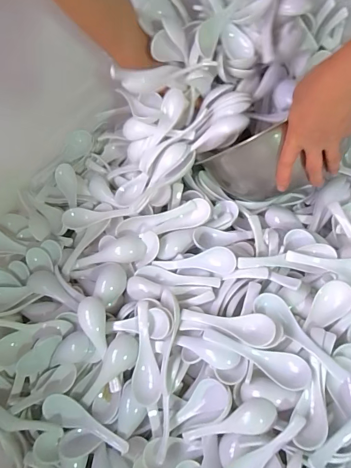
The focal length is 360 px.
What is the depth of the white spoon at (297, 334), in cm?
39.3
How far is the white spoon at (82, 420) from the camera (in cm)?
43.8
